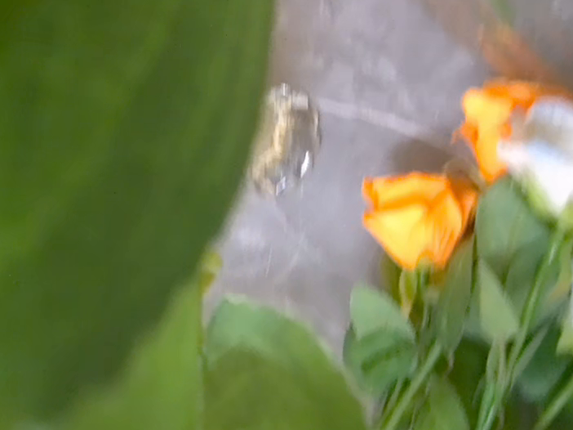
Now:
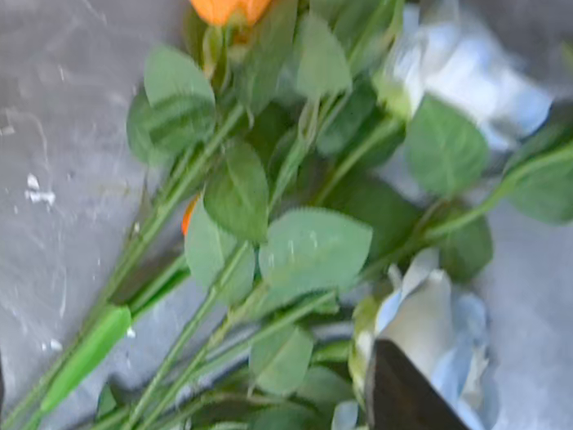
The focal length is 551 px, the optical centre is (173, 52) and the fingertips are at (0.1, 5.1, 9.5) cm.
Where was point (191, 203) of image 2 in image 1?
out of view
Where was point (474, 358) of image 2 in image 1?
out of view
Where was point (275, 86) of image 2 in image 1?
[462, 327]
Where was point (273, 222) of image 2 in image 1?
out of view
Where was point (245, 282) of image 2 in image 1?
out of view
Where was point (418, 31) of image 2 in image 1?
out of view
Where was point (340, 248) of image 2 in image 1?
out of view
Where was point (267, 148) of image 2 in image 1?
[470, 387]
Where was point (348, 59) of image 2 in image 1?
[519, 308]
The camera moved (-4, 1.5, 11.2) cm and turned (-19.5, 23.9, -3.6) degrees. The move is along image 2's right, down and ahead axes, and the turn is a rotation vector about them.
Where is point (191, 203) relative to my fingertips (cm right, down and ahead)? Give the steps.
Same point in image 1: out of view, so can't triangulate
Depth ~ 31.3 cm
Right of the camera ~ 1.0 cm
Down from the camera ~ 8.0 cm
Offset = (right, down, depth) - fingertips = (1.0, 8.0, 31.3) - (0.1, 5.1, 9.5) = (0.9, 2.9, 21.8) cm
Between the fingers? no
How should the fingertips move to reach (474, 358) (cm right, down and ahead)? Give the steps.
Same point in image 1: out of view, so can't triangulate
Depth ~ 24.6 cm
Right of the camera ~ 13.4 cm
Down from the camera ~ 12.7 cm
Offset = (right, down, depth) - fingertips = (13.4, 12.7, 24.6) - (0.1, 5.1, 9.5) = (13.3, 7.6, 15.1) cm
Between the fingers? no
